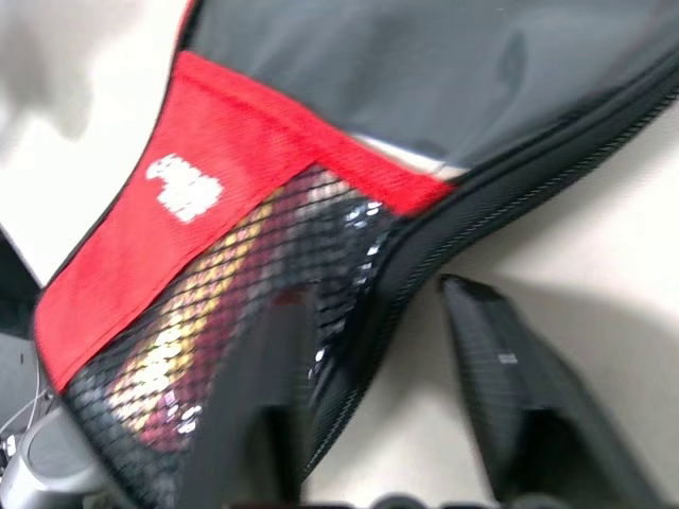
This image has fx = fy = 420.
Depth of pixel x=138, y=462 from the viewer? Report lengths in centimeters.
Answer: 11.8
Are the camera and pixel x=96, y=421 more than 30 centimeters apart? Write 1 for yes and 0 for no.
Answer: 0
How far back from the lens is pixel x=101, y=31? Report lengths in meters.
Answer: 0.235
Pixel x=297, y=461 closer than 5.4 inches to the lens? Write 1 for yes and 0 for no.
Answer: 1
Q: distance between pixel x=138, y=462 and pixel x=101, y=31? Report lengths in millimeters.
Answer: 236
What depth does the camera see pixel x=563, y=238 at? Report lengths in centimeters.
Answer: 10.3
